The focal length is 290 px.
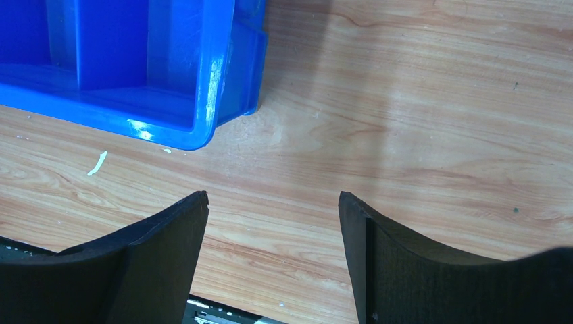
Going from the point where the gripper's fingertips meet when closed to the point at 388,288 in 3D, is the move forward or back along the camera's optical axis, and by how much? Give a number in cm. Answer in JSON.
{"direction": "back", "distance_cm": 7.1}

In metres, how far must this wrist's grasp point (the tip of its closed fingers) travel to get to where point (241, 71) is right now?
0.07

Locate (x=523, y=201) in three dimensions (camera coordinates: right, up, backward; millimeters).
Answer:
(157, -27, -188)

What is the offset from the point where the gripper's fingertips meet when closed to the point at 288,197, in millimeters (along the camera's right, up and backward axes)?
(10, -9, -73)

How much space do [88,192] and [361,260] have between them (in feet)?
0.85

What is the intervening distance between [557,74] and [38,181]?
1.341 feet

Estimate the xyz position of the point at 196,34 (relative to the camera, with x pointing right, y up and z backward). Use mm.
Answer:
(-60, 86, -198)

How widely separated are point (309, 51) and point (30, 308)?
180mm

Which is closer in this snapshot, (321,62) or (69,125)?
(321,62)

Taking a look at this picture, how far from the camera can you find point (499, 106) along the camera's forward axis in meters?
0.18

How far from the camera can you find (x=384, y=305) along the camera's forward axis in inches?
3.19

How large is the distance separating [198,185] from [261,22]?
0.13 meters

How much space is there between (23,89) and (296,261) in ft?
0.67

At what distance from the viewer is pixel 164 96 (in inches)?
7.40

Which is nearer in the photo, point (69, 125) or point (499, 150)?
point (499, 150)

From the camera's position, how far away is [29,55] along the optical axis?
0.21m

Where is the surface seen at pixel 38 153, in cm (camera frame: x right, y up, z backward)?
(-22.3, 0.6, -26.1)

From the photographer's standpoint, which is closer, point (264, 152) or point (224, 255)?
point (264, 152)

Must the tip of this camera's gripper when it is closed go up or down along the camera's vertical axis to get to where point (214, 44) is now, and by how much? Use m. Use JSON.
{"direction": "up", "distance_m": 0.066}

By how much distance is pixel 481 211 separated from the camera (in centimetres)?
19.6

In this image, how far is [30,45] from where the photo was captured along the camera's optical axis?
0.20 m

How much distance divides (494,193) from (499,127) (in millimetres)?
45

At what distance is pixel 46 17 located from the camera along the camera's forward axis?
213 millimetres

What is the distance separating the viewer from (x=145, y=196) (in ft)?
0.82

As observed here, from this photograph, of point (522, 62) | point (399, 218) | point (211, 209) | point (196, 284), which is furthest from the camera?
point (196, 284)

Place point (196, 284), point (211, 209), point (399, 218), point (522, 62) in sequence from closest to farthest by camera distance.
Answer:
point (522, 62) → point (399, 218) → point (211, 209) → point (196, 284)

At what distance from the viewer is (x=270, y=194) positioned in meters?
0.23
